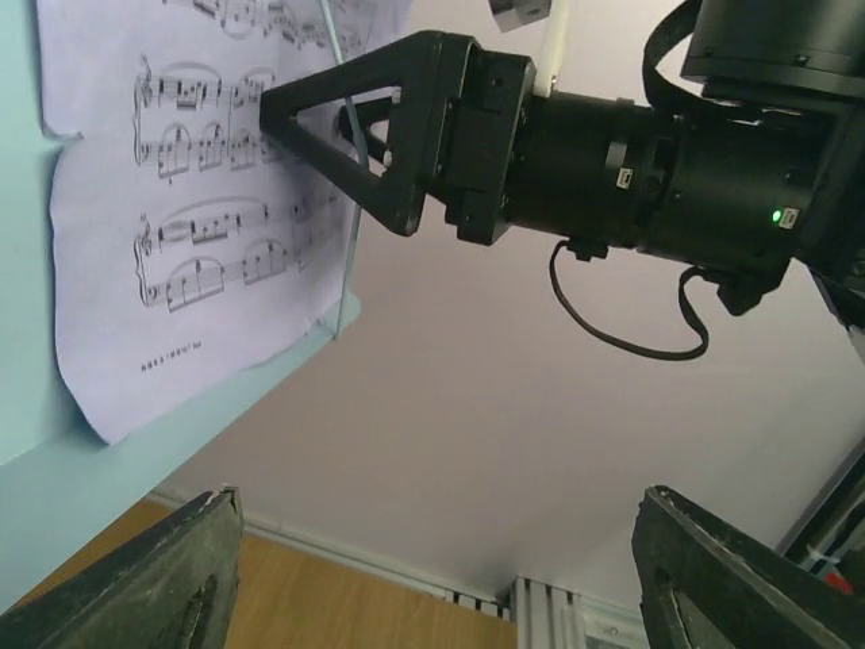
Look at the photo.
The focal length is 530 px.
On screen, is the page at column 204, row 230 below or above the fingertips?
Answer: above
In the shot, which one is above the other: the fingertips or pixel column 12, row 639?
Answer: the fingertips
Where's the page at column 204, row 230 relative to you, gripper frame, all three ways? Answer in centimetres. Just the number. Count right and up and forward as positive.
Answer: (-8.2, +2.2, +11.6)
